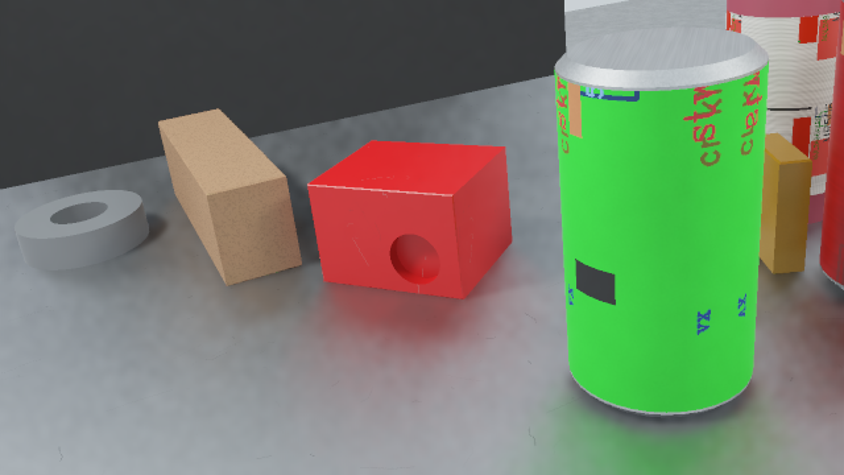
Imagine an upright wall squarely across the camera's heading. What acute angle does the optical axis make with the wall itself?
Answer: about 66 deg
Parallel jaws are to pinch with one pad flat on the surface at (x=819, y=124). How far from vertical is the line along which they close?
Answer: about 90 deg
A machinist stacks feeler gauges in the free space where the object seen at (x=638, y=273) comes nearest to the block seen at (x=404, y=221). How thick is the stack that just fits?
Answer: about 67 millimeters
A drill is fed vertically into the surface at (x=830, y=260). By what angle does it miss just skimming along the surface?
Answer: about 0 deg
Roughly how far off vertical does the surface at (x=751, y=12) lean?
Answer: about 1 deg
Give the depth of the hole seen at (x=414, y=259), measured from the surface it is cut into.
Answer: about 6 millimeters
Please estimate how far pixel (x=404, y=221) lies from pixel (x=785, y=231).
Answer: about 165 millimeters
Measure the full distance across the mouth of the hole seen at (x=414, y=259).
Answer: about 25 millimeters
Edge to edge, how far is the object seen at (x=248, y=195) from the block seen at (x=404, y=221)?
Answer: about 21 millimeters
